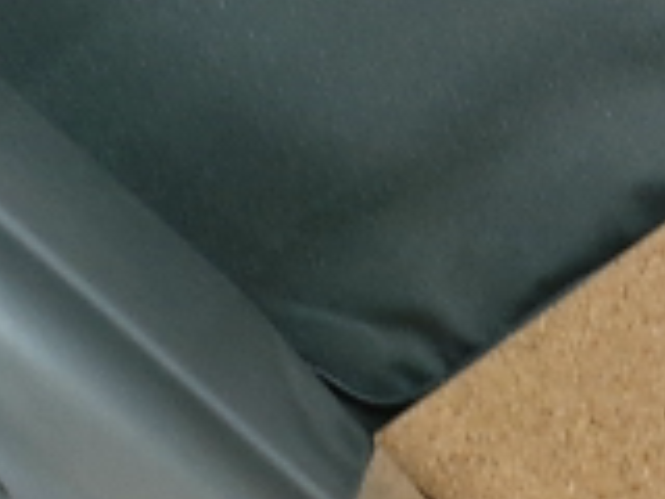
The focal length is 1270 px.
**Question:** Roughly how far is pixel (x=355, y=68) from pixel (x=280, y=89) in the actual scene in millimetres? Tell me briefly.
**Answer:** Pixel (x=355, y=68) and pixel (x=280, y=89) are 23 millimeters apart.

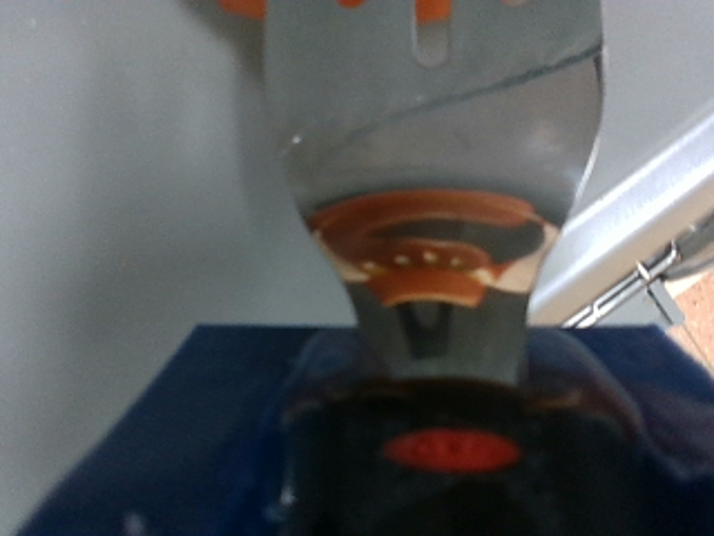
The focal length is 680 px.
**Question:** Roughly how far is pixel (x=262, y=208) from pixel (x=155, y=324) in the actual scene in millimetres? Tell me briefly.
**Answer:** Pixel (x=262, y=208) and pixel (x=155, y=324) are 29 millimeters apart.

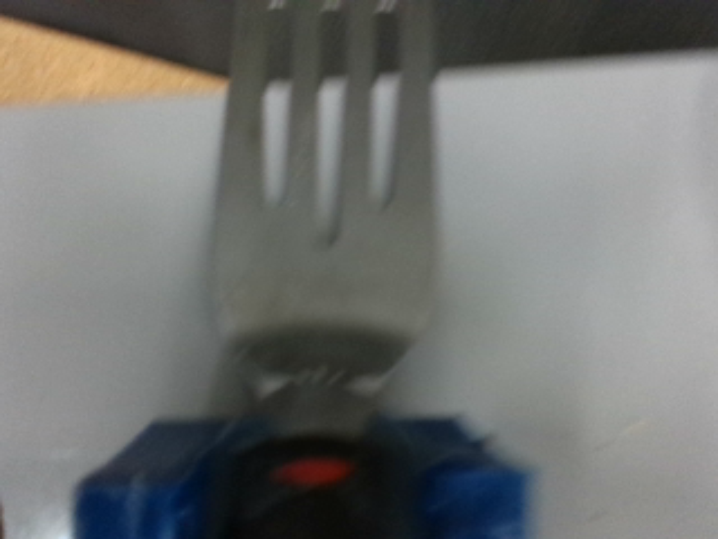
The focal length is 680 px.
**Question:** Roughly how far is pixel (x=86, y=232) from pixel (x=535, y=102) in the actual scene in millimetres? Tell me briefly.
**Answer:** Pixel (x=86, y=232) and pixel (x=535, y=102) are 94 millimeters apart.

